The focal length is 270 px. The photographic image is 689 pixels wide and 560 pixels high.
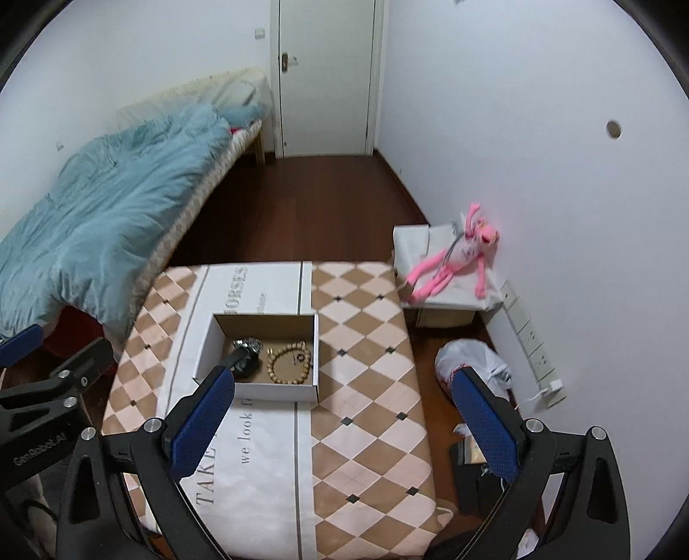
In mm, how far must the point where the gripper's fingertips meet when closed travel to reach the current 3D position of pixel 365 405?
289

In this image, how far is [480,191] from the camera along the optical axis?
862 mm

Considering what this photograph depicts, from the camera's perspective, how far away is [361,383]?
0.408 m

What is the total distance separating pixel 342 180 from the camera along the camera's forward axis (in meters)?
1.931

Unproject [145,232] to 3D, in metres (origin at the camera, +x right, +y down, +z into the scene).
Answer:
(-0.526, -0.161, 0.553)

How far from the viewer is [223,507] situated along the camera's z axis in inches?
10.02

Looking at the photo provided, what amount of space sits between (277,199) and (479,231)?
134.4cm

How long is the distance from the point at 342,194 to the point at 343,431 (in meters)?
1.667

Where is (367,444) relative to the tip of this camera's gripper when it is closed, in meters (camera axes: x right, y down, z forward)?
(0.035, 0.182, 0.210)

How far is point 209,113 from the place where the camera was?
1229mm

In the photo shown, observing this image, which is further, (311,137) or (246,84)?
(311,137)

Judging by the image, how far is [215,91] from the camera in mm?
1540

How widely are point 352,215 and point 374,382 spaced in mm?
1318

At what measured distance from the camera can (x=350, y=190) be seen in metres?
1.808

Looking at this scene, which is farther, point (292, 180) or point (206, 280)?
point (292, 180)

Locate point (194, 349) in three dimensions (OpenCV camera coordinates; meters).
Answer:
(-0.274, 0.103, 0.430)

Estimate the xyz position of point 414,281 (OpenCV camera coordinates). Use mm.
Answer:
(250, -43, 907)

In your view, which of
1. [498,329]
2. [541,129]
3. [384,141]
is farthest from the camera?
[384,141]

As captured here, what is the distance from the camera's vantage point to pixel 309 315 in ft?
1.345

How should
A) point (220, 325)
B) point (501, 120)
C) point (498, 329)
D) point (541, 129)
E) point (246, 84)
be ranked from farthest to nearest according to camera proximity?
point (246, 84), point (498, 329), point (501, 120), point (541, 129), point (220, 325)

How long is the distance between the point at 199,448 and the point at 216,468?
1.090ft

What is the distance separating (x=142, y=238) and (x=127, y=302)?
180 mm

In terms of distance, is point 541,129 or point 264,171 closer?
point 541,129

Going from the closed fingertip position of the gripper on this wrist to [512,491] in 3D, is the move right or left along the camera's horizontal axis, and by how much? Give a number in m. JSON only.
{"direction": "right", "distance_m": 0.040}

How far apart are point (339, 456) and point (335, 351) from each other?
179 mm

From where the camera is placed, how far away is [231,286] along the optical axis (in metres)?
0.539

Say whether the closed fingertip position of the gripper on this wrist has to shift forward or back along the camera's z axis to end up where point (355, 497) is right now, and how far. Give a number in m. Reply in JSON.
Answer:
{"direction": "forward", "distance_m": 0.155}
